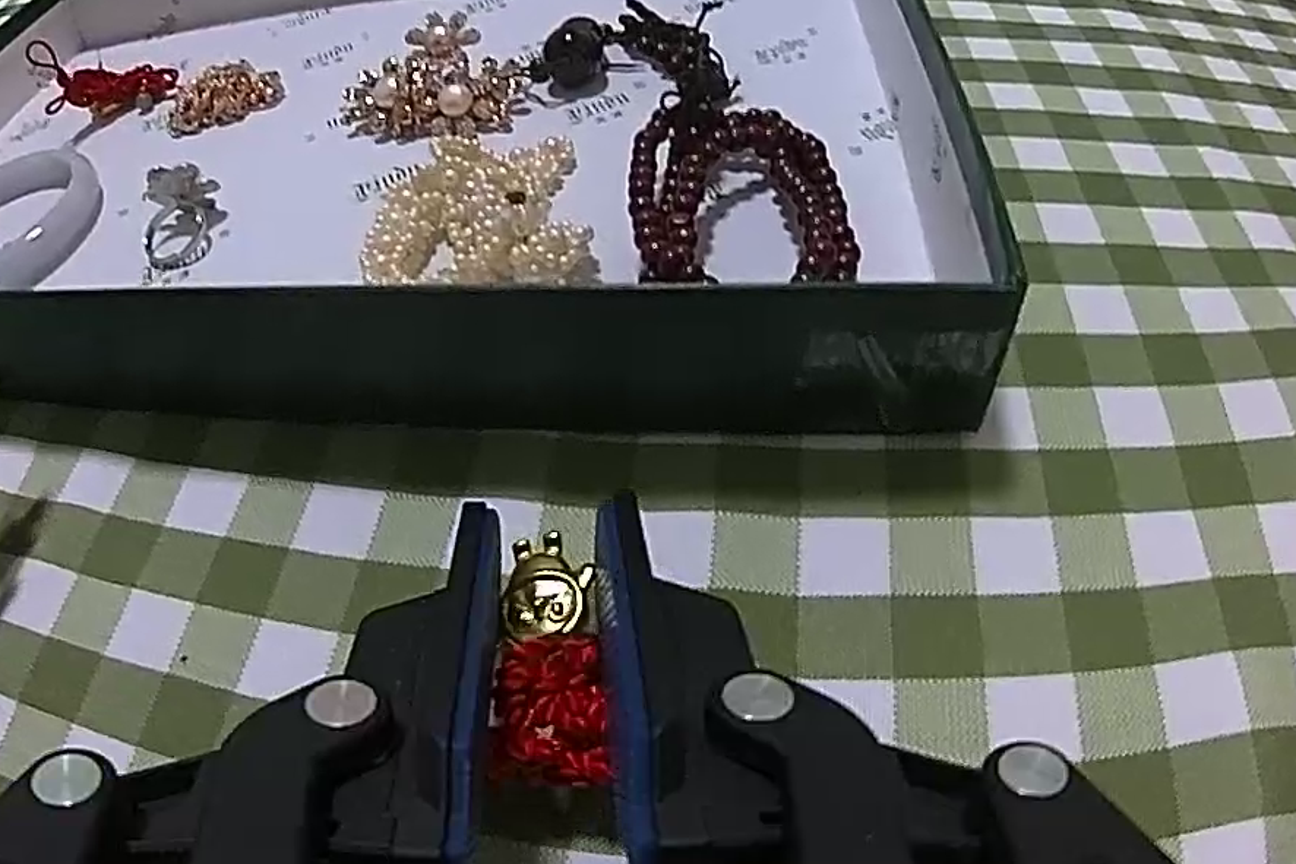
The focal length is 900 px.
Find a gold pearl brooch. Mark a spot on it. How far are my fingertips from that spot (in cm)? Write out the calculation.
Where the fingertips would meet: at (550, 555), depth ~ 12.9 cm
Gold pearl brooch: at (422, 94), depth ~ 23.8 cm
Forward = object depth - fingertip depth = 23.8 - 12.9 = 10.9 cm
Right of the fingertips ~ -3.4 cm
Down from the fingertips ~ -9.5 cm
Distance = sqrt(forward**2 + right**2 + down**2) = sqrt(10.9**2 + (-3.4)**2 + (-9.5)**2) = 14.9 cm
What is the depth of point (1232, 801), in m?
0.09
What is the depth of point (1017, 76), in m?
0.23
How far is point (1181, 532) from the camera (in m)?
0.12
